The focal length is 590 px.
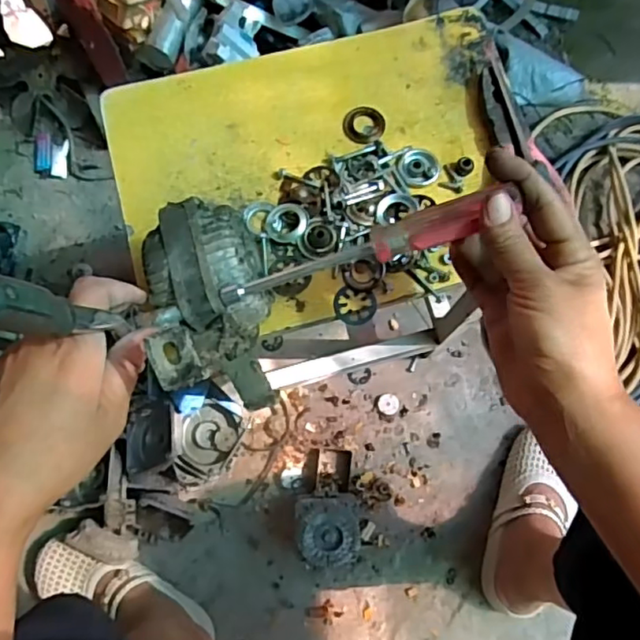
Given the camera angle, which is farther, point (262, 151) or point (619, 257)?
point (619, 257)

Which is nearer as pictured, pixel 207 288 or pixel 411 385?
pixel 207 288

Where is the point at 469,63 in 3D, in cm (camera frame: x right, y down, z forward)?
(12.5, -21.6, 49.4)

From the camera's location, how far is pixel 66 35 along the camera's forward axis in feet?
2.927

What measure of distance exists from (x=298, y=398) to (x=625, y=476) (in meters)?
0.588

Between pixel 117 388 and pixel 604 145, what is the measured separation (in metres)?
0.887

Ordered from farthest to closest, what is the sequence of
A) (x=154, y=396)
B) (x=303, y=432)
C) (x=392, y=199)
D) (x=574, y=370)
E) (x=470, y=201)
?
(x=303, y=432) → (x=154, y=396) → (x=392, y=199) → (x=470, y=201) → (x=574, y=370)

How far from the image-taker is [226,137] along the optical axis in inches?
18.69

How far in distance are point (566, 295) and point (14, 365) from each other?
0.939 ft

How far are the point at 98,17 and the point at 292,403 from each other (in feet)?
1.943

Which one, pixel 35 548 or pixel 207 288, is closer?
pixel 207 288

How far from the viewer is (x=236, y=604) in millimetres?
784

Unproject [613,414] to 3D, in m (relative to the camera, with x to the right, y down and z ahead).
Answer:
(0.147, 0.047, 0.295)

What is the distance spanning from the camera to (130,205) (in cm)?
45.0

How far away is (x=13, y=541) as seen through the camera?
28.4 centimetres

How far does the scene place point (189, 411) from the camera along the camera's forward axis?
728 millimetres

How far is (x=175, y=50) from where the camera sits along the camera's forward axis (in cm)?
86.5

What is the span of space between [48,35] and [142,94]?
572mm

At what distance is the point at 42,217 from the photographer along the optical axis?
92.5cm

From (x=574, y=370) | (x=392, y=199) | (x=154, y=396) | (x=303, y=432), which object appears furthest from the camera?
(x=303, y=432)

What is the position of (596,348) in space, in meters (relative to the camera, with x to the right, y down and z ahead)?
(0.140, 0.015, 0.298)

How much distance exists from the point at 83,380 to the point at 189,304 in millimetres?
75

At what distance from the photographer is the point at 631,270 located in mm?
868
